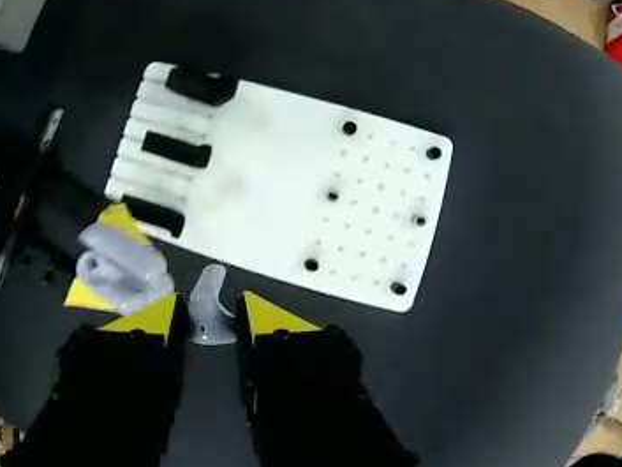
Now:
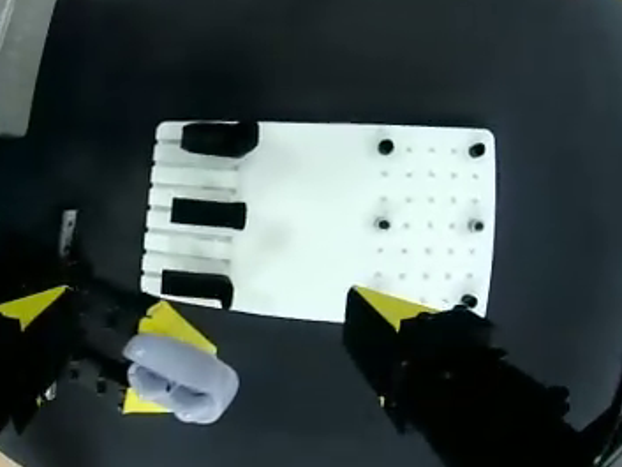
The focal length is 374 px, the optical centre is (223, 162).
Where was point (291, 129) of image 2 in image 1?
[267, 92]
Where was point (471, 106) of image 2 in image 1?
[439, 115]
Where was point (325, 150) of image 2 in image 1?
[293, 118]
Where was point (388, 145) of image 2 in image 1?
[352, 127]
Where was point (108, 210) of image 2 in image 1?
[85, 132]
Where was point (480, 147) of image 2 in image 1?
[436, 151]
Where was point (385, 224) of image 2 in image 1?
[333, 197]
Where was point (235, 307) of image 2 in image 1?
[182, 241]
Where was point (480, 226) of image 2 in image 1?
[421, 221]
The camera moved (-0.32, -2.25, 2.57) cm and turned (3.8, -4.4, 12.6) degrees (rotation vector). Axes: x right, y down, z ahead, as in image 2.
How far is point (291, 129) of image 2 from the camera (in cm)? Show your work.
Match in image 1: (267, 92)
Lens distortion: small
Corrected for the turn = (267, 92) rotated by (-3.8, 4.4, -12.6) degrees = (282, 106)
Parallax in y = 106 - 129 = -23 px
Pixels from centre = 106 - 162 = -56 px
Depth = (focal length × move down - pixels from centre × move ahead) / parallax = (374 × (-2.25) - (-56) × 2.57) / (-23) = (-841.5 - (-143.92)) / (-23) = -697.58 / (-23) = 30.3 cm
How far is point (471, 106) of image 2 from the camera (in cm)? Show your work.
Match in image 1: (439, 115)
Lens distortion: too large to triangulate
Depth by eye ≈ 26.2 cm
